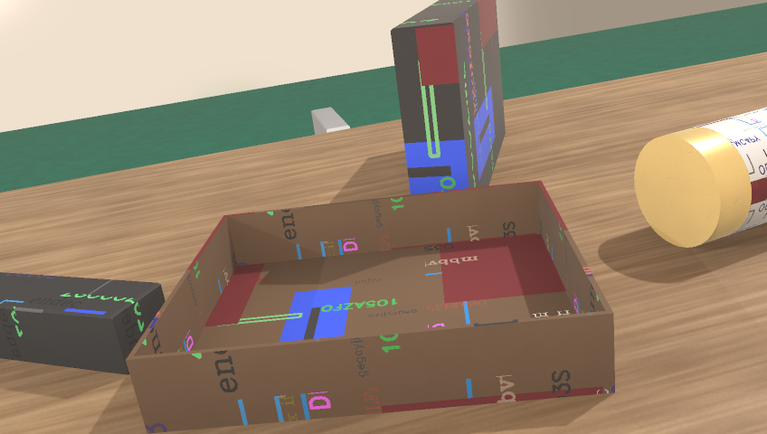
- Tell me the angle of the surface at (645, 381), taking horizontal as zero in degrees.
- 0 deg.
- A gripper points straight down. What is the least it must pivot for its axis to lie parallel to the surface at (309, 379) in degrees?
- 0 deg.
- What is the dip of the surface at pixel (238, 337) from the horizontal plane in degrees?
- 0 deg.
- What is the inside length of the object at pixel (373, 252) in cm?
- 13.2 centimeters.
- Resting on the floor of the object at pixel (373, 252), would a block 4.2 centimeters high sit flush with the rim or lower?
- No.
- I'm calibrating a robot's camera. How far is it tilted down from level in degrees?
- 20 deg.
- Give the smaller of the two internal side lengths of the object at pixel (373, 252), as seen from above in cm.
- 11.1 centimeters.
